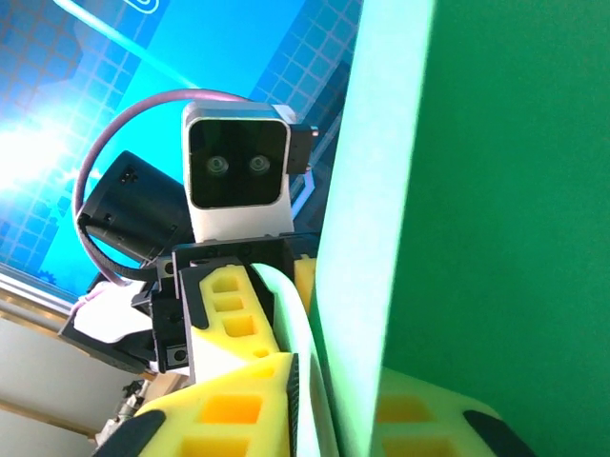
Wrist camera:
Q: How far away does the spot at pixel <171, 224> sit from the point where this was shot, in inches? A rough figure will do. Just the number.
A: 9
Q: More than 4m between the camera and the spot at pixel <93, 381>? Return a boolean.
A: false
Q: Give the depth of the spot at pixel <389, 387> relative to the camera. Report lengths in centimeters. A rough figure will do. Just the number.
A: 7
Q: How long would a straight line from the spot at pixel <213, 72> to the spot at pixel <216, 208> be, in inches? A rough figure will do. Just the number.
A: 24
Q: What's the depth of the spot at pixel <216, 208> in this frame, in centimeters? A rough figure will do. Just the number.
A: 17
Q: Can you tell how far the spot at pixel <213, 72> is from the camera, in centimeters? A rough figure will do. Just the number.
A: 69
